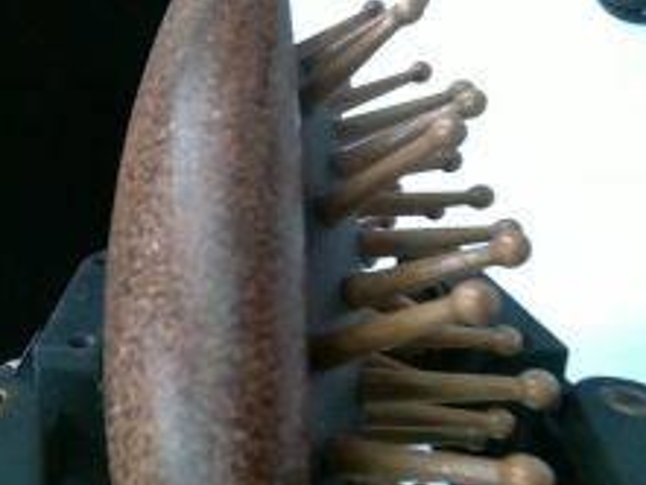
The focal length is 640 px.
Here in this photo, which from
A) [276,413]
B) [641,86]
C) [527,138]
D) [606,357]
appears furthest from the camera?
[527,138]

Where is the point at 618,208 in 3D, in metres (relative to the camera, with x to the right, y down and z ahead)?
(0.092, -0.010, 0.218)

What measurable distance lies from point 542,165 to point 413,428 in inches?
7.56

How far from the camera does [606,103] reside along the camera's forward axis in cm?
23.8

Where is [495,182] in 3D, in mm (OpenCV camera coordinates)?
(67, -24, 266)

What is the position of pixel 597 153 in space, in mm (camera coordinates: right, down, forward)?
(91, -30, 233)

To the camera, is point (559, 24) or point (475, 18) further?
point (475, 18)

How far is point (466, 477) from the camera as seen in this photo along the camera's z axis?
66 millimetres

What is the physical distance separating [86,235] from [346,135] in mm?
1253

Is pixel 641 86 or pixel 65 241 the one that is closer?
pixel 641 86

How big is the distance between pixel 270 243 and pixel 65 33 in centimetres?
130.1

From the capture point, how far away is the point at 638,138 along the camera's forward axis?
22.2 centimetres

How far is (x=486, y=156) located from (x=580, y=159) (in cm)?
4.4

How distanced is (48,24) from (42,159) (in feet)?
0.85

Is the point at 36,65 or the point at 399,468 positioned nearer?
the point at 399,468

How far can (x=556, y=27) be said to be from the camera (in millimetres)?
269

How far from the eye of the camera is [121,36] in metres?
1.26

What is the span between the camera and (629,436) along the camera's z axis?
0.07 meters

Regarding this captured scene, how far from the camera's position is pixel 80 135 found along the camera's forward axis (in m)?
1.22

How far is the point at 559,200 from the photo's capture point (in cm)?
23.8

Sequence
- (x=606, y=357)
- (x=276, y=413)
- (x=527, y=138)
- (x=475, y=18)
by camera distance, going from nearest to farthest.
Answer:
(x=276, y=413) < (x=606, y=357) < (x=527, y=138) < (x=475, y=18)

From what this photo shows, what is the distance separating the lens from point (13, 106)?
1.13 metres

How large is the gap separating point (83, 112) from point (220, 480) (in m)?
1.29
